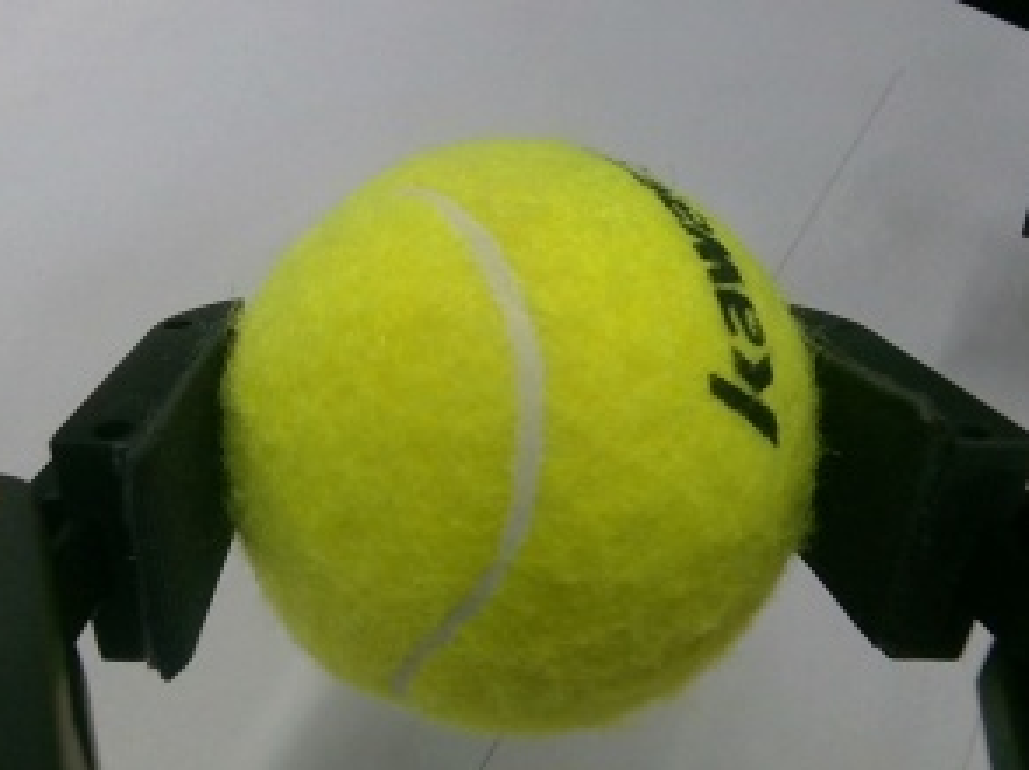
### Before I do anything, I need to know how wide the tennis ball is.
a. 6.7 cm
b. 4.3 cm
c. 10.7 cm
a

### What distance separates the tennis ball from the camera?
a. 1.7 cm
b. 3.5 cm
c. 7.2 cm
c

